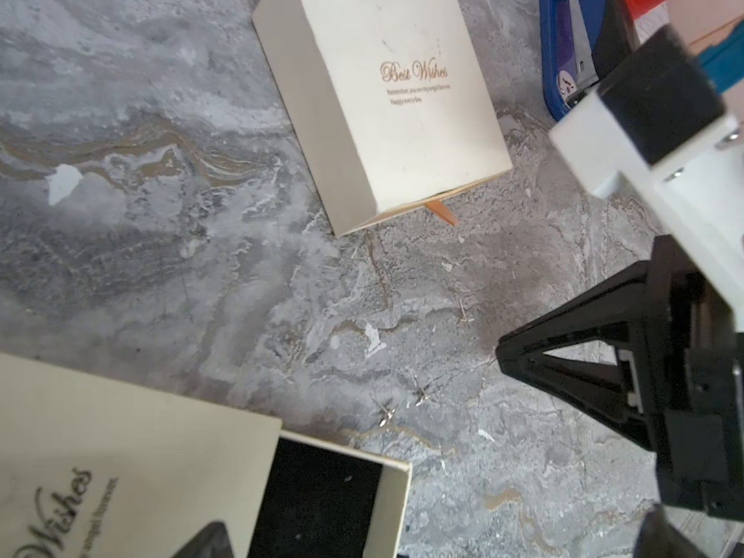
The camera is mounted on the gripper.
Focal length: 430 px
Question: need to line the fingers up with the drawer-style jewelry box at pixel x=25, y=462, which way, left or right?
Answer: Left.

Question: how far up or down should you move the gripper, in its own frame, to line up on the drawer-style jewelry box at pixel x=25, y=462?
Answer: 1.6 cm up.

